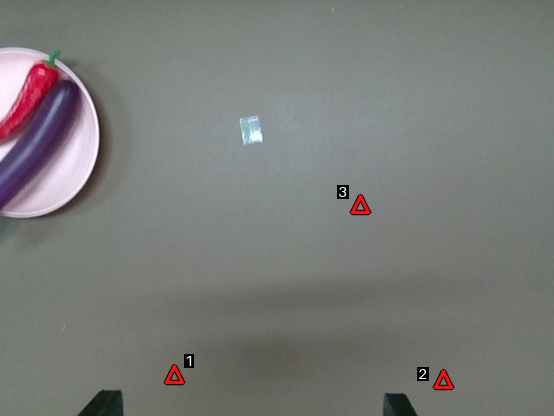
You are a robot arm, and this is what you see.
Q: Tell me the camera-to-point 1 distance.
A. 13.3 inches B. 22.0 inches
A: B. 22.0 inches
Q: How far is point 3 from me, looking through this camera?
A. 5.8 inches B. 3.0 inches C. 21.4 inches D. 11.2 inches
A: C. 21.4 inches
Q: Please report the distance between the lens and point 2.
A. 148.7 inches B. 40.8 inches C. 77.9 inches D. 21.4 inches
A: D. 21.4 inches
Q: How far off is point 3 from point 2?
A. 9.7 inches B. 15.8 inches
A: A. 9.7 inches
